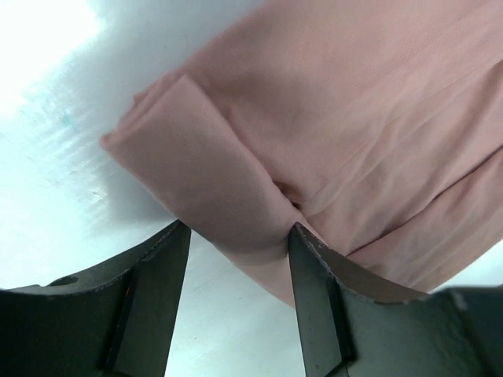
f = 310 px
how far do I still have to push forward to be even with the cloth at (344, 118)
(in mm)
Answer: 42mm
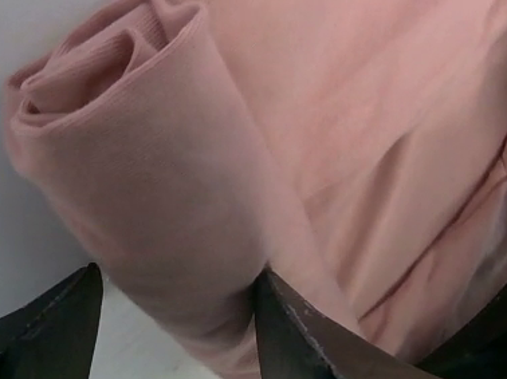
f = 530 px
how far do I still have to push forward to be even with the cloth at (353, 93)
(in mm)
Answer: 48mm
